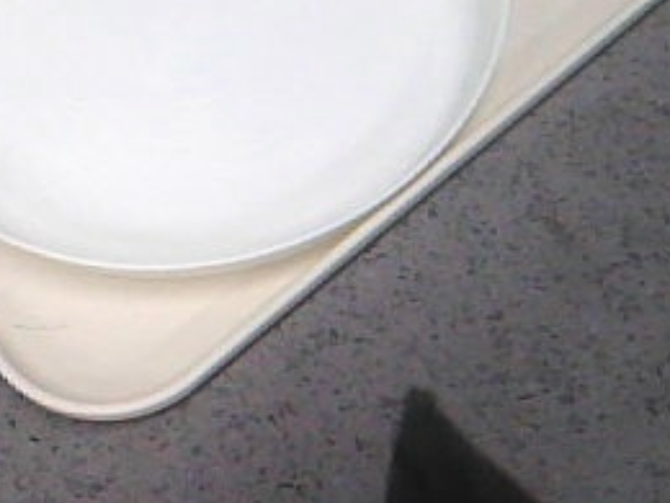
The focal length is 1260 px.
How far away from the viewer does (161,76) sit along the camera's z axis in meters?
0.357

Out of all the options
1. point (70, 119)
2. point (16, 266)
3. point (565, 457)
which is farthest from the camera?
point (70, 119)

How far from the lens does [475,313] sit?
0.324m

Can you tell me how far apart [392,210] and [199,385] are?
67mm

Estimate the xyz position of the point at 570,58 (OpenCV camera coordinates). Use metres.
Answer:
(0.064, -0.053, 0.356)

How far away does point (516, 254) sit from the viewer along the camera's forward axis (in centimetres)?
33.2

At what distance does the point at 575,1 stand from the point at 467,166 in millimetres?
64

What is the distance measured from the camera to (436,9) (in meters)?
0.365

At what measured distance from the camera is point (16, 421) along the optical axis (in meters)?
0.309

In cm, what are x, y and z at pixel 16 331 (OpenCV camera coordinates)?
(-8.2, 2.1, 31.8)

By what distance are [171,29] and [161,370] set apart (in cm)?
10.8

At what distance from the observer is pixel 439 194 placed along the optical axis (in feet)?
1.119

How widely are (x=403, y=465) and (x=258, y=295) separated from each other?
0.667 ft

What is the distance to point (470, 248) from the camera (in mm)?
333

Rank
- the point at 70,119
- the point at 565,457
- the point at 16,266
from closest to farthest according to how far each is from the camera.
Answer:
the point at 565,457, the point at 16,266, the point at 70,119

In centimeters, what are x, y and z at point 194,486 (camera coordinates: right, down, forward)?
(-3.3, 5.6, 30.1)

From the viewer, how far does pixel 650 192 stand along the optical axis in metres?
0.341

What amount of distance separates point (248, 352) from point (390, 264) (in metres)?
0.044

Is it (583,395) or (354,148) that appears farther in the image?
(354,148)

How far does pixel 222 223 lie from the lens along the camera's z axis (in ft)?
1.090

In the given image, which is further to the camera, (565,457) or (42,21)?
(42,21)

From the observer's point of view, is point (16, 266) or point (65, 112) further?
point (65, 112)

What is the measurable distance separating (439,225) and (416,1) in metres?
0.072
